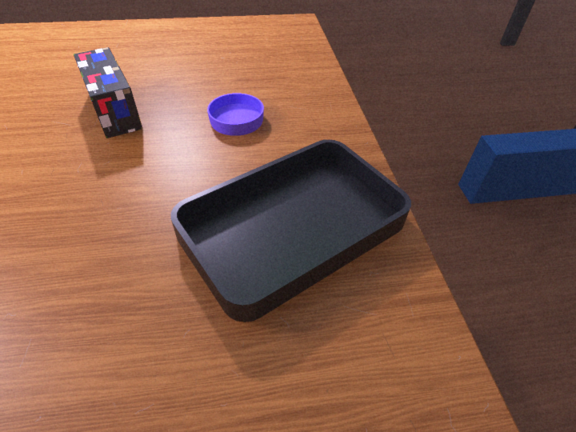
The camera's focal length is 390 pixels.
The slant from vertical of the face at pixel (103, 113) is 0 degrees.
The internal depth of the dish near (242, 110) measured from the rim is 1.4cm.
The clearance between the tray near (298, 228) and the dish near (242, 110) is 8.6cm.
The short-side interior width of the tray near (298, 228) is 12.1cm.
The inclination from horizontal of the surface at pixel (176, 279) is 0 degrees.
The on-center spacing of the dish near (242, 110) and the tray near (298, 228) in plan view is 19.2cm.
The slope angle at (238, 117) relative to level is 0 degrees.
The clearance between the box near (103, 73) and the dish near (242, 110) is 8.2cm.
